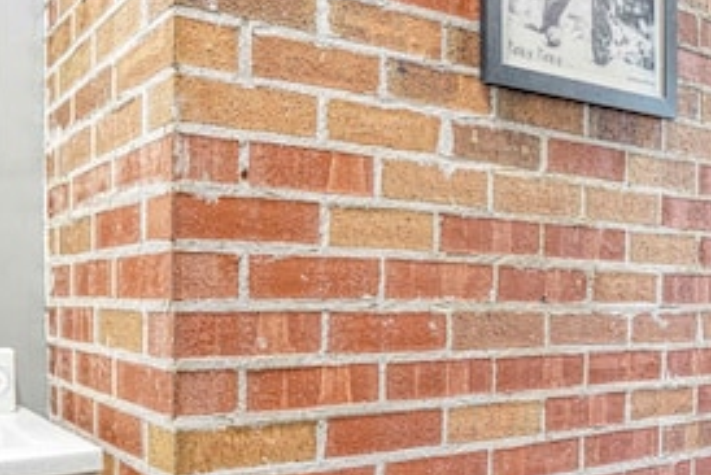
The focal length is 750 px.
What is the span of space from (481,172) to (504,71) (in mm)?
165

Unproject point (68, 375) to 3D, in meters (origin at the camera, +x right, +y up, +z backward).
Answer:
(-0.56, -0.27, -1.41)

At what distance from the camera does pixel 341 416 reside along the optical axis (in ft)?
3.45

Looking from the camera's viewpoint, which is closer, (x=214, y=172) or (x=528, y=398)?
(x=214, y=172)

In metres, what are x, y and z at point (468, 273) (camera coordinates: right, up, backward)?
(0.18, -0.06, -1.21)

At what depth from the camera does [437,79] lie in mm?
1192

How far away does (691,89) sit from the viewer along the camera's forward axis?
5.25 feet

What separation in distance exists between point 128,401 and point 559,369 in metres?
0.74

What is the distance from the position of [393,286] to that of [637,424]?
646mm

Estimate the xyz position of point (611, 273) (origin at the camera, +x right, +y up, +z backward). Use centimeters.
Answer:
(47, -7, -142)

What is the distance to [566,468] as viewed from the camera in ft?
4.34

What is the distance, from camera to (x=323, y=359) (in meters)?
1.04

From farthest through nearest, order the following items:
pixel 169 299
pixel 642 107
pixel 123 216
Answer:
1. pixel 642 107
2. pixel 123 216
3. pixel 169 299

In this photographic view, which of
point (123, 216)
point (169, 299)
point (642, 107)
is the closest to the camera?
point (169, 299)

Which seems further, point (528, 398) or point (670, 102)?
point (670, 102)

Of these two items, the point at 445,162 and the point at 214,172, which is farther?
the point at 445,162

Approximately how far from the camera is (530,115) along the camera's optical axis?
1317mm

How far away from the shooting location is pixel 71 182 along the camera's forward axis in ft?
4.63

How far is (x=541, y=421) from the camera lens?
4.23 ft

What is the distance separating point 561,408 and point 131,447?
2.43 ft

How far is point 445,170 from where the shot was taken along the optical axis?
1193 mm

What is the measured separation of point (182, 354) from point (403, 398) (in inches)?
14.1

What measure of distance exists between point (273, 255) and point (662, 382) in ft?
2.95
